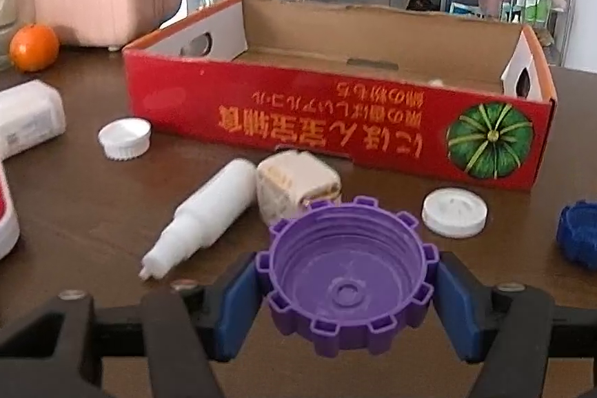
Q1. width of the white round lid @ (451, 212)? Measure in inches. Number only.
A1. 1.6

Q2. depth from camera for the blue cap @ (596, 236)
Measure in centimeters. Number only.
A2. 27.7

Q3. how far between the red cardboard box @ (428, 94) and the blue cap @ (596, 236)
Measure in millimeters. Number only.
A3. 140

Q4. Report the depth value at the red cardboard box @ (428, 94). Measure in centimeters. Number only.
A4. 33.0

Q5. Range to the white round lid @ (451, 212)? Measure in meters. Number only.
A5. 0.311

